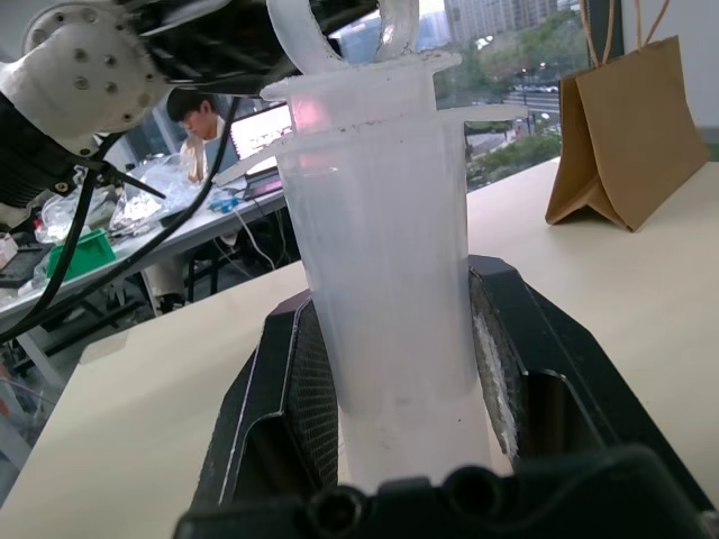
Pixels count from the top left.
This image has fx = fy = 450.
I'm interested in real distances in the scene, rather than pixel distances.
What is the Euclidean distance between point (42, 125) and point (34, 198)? My estimate is 5.4 centimeters.
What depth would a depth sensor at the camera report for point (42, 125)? Somewhere near 20.8 centimeters.
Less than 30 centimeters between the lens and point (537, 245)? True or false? False
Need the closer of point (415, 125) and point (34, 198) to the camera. point (415, 125)
